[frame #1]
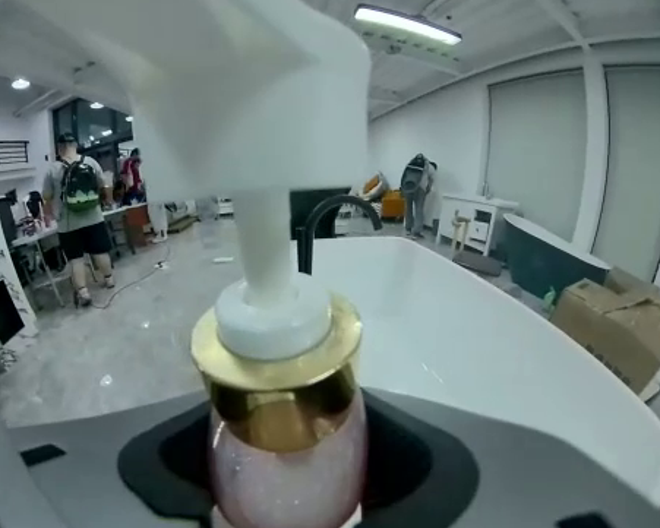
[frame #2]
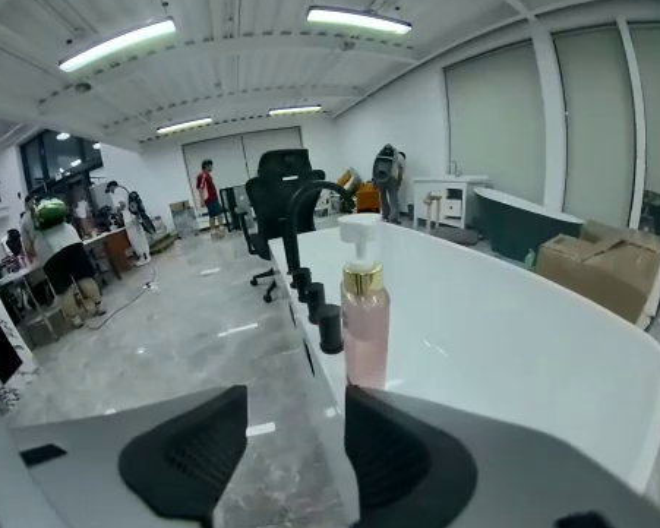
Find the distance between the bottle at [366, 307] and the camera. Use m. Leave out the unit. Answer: 0.19
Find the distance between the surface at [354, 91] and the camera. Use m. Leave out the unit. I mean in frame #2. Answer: 4.27
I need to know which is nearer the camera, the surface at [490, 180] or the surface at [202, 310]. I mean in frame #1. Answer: surface at [202, 310]
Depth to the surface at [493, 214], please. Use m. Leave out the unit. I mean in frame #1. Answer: 2.39
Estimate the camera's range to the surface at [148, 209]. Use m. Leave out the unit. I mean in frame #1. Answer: 3.00
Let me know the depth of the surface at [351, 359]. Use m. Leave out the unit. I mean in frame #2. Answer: 0.22
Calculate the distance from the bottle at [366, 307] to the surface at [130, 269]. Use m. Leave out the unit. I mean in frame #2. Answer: 4.26
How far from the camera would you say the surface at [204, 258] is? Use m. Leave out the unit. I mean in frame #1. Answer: 2.53
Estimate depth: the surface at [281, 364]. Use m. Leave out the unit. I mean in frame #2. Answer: 1.07
